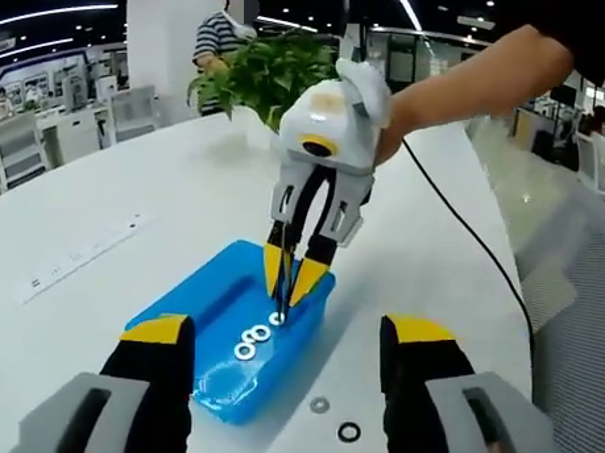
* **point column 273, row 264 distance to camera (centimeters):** 24.2
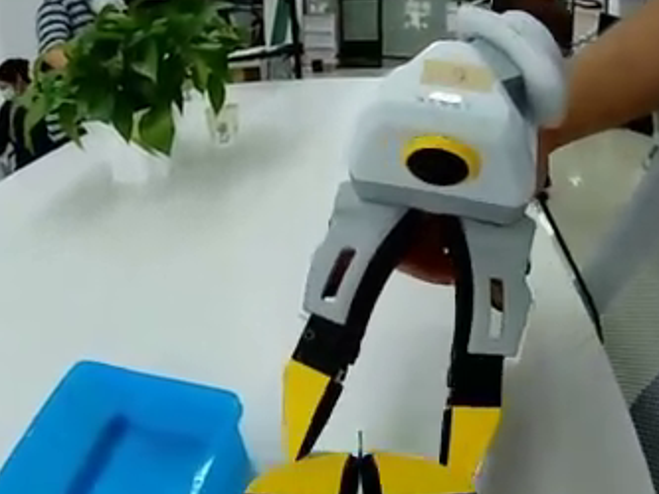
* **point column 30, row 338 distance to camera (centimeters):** 32.4
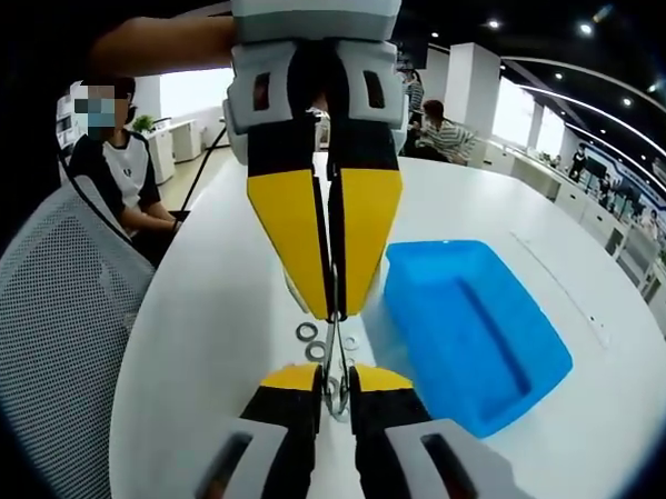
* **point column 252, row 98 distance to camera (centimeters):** 7.5
